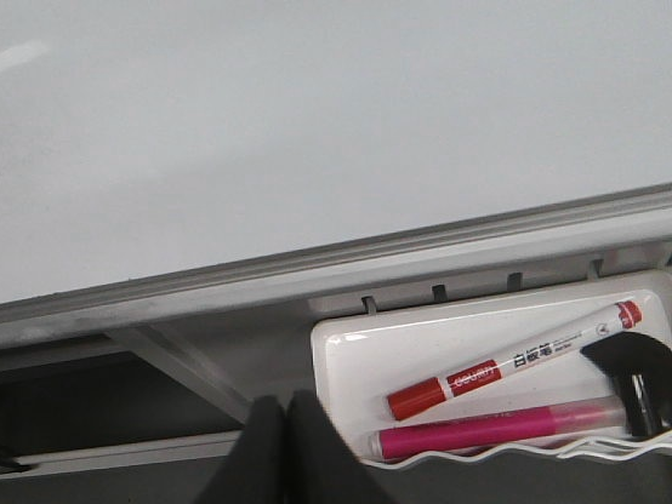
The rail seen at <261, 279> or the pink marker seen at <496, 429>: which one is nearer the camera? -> The rail.
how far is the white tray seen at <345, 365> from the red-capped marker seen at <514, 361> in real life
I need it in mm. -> 96 mm.
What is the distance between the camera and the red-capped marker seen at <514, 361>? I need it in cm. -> 33.3 cm.
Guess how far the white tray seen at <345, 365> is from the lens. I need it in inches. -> 14.1 in.
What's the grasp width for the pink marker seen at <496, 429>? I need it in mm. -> 16 mm.
